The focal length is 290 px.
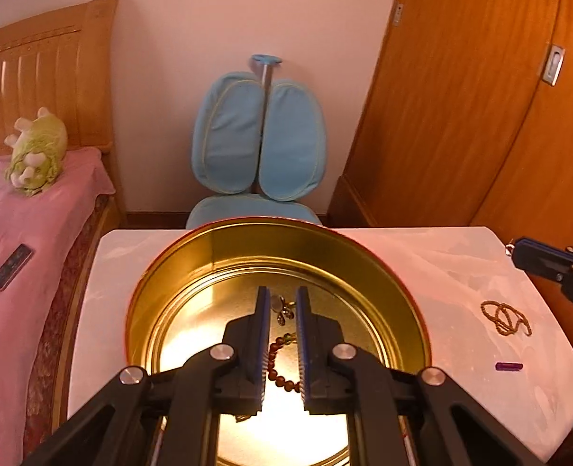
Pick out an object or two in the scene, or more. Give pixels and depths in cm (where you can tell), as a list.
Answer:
- red bead bracelet [280,370]
- white table cover [441,256]: 46.6 cm
- blue chair [257,142]: 89.3 cm
- gold tin [171,275]: 28.5 cm
- brown bead string [505,317]
- green plush toy [36,151]

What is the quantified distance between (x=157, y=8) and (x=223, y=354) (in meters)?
1.165

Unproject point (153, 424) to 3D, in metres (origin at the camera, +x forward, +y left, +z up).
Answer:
(0.061, 0.036, -0.053)

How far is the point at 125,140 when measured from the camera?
1074mm

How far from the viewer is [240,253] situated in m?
0.348

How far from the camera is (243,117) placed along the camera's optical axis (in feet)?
2.740

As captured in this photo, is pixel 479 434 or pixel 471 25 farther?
pixel 471 25

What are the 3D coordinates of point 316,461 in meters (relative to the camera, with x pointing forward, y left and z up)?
(0.202, -0.028, -0.208)

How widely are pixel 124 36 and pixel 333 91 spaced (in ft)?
2.910

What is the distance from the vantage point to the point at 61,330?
0.600 meters

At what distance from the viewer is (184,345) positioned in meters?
0.269

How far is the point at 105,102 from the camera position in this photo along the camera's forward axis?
85.1cm

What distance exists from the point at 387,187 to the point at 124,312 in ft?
3.319

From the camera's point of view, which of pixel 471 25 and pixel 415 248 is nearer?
pixel 415 248

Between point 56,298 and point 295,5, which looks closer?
point 56,298

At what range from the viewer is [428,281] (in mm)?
412

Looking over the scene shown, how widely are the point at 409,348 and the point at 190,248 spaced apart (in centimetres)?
24.8

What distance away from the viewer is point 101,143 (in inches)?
36.58
